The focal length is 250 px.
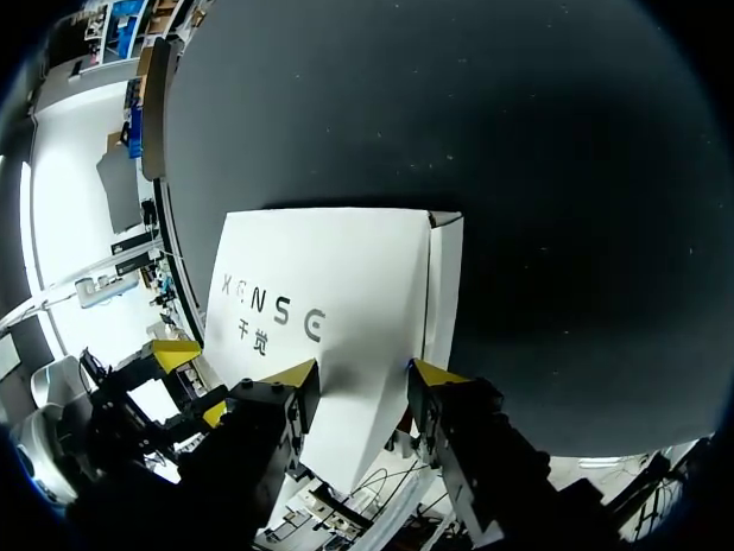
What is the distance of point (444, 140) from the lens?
0.371ft

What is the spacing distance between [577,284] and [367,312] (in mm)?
106

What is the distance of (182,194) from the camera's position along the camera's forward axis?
0.426 meters

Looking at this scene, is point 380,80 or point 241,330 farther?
point 241,330

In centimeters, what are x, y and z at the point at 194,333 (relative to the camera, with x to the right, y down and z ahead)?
(-93.2, 31.1, 109.3)

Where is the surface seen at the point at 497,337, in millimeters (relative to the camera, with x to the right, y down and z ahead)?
(76, 36, 129)

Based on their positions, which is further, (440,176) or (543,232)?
(440,176)

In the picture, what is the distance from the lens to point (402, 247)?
100mm

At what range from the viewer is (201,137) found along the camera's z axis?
293mm

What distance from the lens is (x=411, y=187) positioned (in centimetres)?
13.4

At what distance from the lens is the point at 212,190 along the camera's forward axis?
0.998 feet

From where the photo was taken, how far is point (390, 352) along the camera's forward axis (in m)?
0.095

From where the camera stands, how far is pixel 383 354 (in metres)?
0.096

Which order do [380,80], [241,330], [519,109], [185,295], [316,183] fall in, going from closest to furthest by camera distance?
1. [519,109]
2. [380,80]
3. [241,330]
4. [316,183]
5. [185,295]

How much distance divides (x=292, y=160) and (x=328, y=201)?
52 mm

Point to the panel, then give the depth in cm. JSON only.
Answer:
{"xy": [329, 298], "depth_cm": 10.9}

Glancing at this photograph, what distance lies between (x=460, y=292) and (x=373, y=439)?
0.091 meters

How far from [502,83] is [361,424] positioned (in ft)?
0.569
